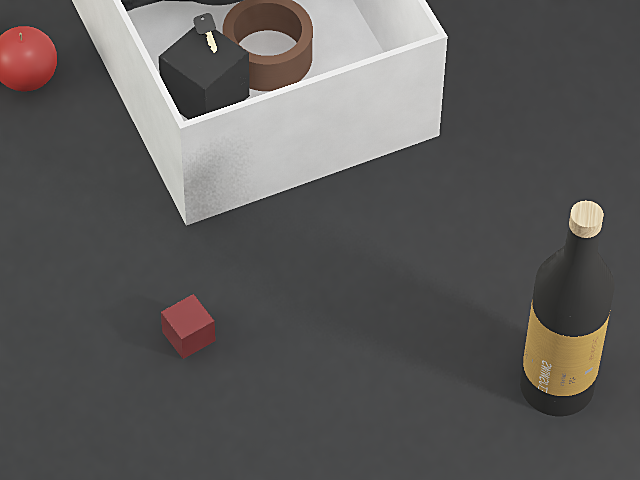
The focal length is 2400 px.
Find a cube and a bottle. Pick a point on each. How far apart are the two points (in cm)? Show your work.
Cube: pixel (188, 326), depth ≈ 244.2 cm
Bottle: pixel (568, 319), depth ≈ 228.5 cm
Offset in the image plane ≈ 37.1 cm
Depth offset = 244.2 − 228.5 = 15.7 cm
Total distance = √(offset in the image plane² + depth offset²) = √(37.1² + 15.7²) = 40.3 cm
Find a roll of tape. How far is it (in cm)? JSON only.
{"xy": [278, 21], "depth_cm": 269.8}
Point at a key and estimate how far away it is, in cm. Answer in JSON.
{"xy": [206, 28], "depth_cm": 259.9}
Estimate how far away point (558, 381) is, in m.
2.377
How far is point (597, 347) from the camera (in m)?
2.347
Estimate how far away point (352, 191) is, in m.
2.590
